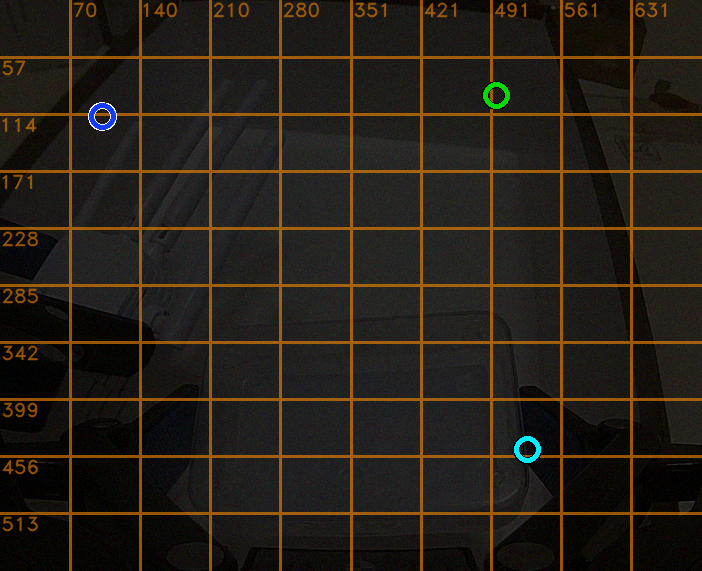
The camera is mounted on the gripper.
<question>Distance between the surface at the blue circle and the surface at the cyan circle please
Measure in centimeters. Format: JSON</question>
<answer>{"answer_cm": 26.2}</answer>
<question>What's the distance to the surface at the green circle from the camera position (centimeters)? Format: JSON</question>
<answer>{"answer_cm": 35.5}</answer>
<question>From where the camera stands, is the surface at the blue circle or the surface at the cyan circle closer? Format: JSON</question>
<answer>{"answer": "surface at the cyan circle"}</answer>
